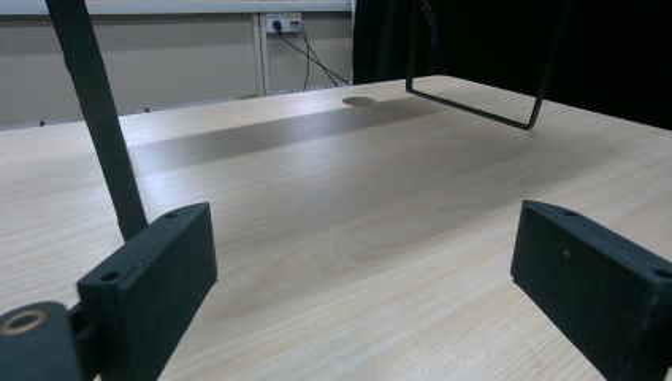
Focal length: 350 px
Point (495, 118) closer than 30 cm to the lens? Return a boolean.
False
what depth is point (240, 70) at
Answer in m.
1.370 m.
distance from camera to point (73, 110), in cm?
116.0 cm.
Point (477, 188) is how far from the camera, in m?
0.283 m.
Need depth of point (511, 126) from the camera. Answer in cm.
42.6 cm.
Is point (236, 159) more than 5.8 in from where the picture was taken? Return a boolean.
True
